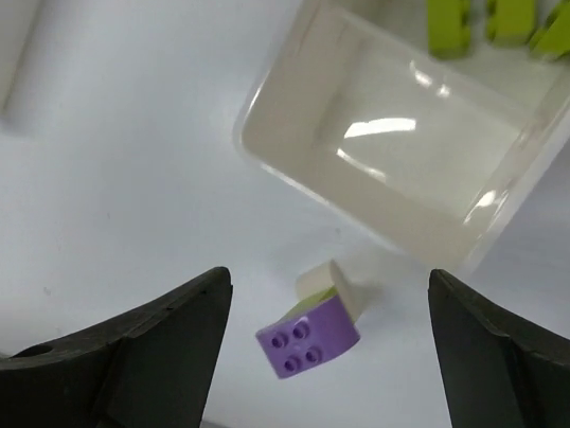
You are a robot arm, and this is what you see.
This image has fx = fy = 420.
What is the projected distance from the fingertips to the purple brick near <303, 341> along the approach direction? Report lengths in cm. 2.4 centimetres
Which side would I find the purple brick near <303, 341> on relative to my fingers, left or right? Left
